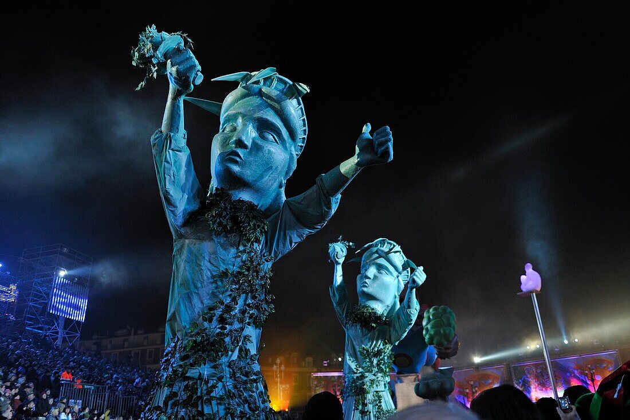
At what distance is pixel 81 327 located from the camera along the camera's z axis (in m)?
30.6

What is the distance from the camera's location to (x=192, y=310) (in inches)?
99.3

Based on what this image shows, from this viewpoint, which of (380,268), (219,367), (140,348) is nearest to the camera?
(219,367)

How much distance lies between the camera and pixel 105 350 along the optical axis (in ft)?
145

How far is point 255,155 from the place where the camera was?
3.10 m

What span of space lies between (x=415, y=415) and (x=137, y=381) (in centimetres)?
1787

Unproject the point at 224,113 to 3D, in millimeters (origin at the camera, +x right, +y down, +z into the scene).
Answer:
(-780, -829, 3445)

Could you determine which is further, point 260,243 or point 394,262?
point 394,262

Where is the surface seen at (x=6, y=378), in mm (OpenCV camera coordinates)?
(-8766, 4778, 11328)

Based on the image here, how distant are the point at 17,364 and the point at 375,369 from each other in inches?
509

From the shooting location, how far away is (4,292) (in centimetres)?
2494

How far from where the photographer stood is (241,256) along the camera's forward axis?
2.72 m

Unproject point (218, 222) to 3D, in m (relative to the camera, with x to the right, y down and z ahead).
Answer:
(-0.65, 0.08, 2.70)

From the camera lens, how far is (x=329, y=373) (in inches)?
1005

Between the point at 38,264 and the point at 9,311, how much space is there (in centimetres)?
338

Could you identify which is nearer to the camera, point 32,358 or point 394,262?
point 394,262

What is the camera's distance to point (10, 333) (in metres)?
20.8

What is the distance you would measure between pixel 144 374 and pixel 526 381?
2181 cm

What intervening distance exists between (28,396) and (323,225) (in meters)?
11.3

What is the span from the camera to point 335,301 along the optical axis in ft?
24.4

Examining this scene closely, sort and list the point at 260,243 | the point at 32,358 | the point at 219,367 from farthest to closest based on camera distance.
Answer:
1. the point at 32,358
2. the point at 260,243
3. the point at 219,367

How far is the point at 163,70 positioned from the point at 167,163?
0.62m

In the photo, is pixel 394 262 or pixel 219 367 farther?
pixel 394 262
